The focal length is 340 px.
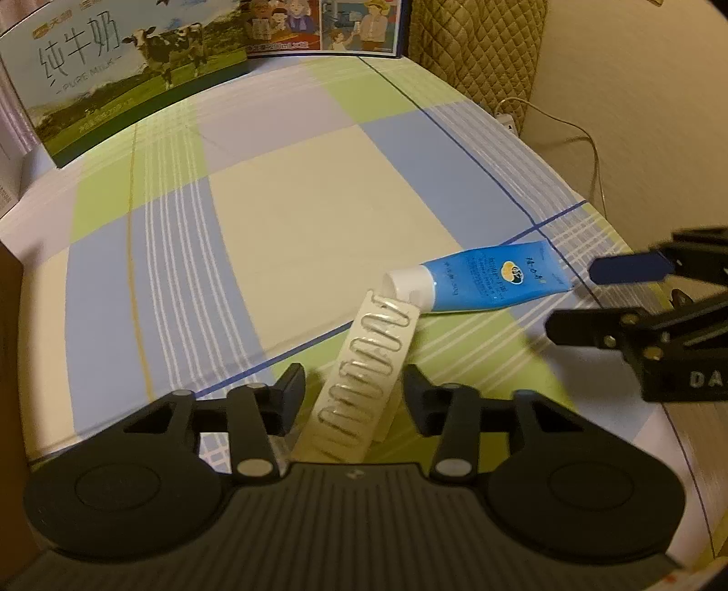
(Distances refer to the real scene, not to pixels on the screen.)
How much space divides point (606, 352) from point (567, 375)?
1.59 inches

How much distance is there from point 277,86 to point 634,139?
0.667m

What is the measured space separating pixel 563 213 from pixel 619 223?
0.567 meters

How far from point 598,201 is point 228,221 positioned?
779mm

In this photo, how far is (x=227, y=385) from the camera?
164 millimetres

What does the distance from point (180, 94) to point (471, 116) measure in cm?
31.4

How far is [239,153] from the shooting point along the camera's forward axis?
0.826 ft

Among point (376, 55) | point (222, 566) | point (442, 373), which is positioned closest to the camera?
point (222, 566)

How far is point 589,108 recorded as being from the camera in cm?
52.8

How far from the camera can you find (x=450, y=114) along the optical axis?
11.57 inches

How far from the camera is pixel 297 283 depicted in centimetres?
19.5

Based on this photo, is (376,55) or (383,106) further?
(376,55)

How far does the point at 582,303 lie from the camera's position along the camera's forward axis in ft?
0.640

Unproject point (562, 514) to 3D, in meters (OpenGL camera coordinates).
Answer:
(0.035, -0.039, -0.041)

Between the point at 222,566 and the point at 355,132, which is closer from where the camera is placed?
the point at 222,566

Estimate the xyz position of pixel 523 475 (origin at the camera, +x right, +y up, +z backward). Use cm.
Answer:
(3.2, -3.6, -5.3)

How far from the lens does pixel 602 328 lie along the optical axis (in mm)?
119

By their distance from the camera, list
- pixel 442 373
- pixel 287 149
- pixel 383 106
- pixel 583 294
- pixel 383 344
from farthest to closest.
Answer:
pixel 383 106, pixel 287 149, pixel 583 294, pixel 442 373, pixel 383 344

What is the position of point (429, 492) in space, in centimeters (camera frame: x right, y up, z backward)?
(1.3, -3.7, -5.3)

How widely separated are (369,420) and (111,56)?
38.3 centimetres

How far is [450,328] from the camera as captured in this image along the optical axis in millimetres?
185

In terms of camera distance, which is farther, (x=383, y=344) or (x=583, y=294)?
(x=583, y=294)

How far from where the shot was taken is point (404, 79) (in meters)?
0.327
